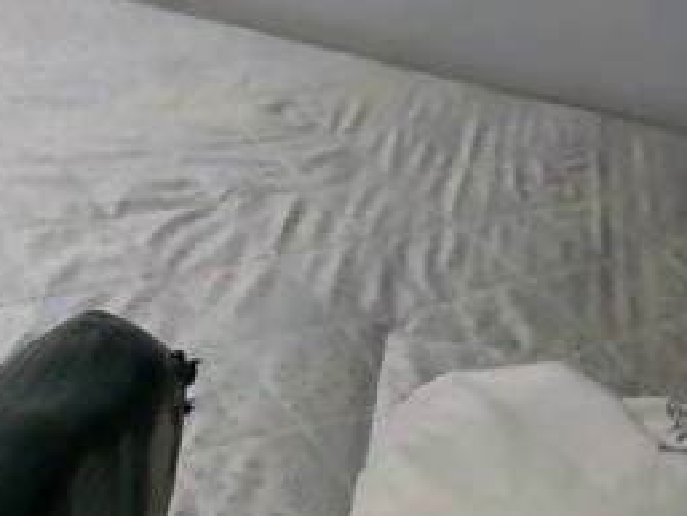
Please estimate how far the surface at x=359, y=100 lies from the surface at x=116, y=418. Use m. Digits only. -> 1.113
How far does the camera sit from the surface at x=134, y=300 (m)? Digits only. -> 0.818
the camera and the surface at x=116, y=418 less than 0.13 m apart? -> Yes.
